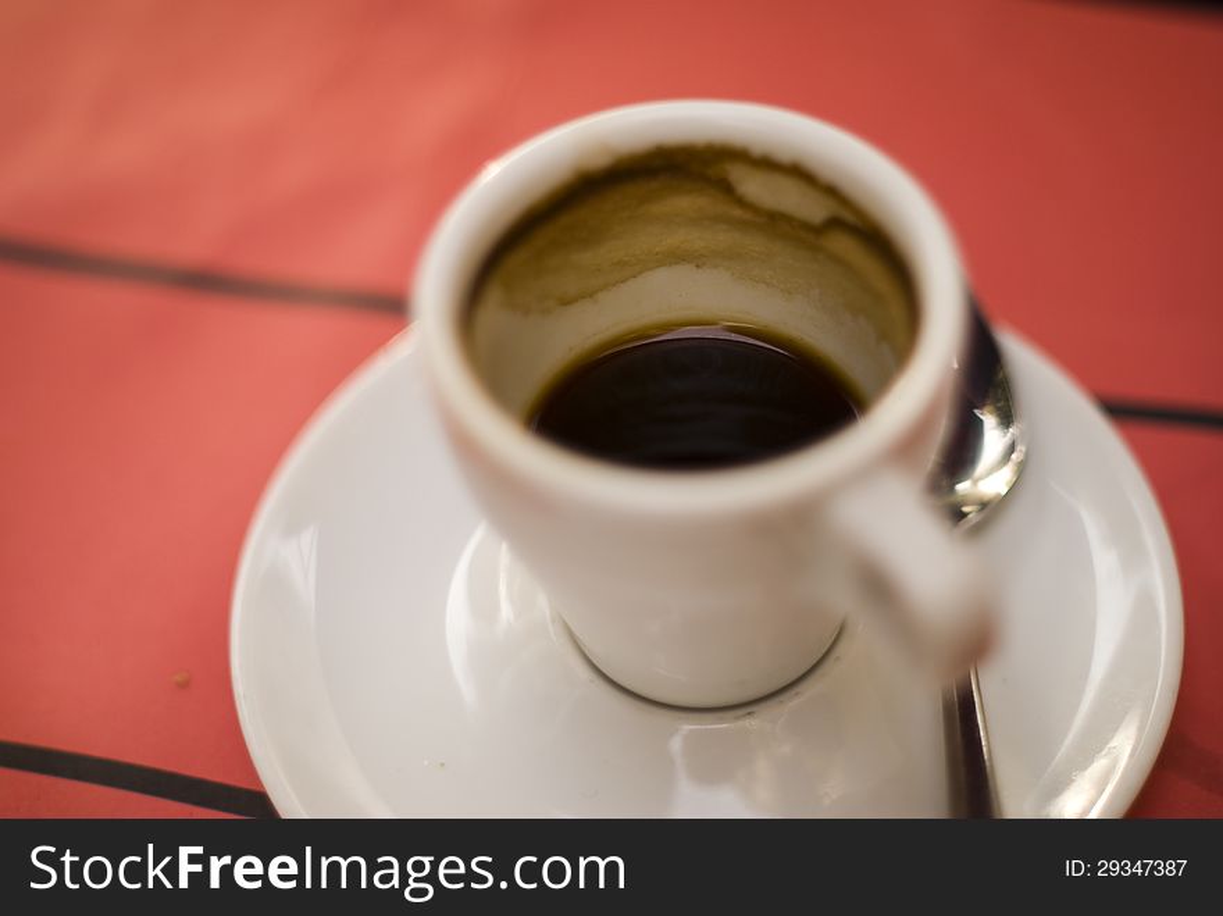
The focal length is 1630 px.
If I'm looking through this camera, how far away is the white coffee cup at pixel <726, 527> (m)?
I'd estimate 0.169 metres.
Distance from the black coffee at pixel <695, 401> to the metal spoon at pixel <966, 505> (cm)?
approx 4.0 centimetres
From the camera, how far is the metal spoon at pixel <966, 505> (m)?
The camera is 0.223 metres from the metal spoon at pixel <966, 505>.
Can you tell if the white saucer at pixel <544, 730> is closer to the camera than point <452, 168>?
Yes
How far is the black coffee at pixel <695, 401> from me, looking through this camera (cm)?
Around 22.1 centimetres.
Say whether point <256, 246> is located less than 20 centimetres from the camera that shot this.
No
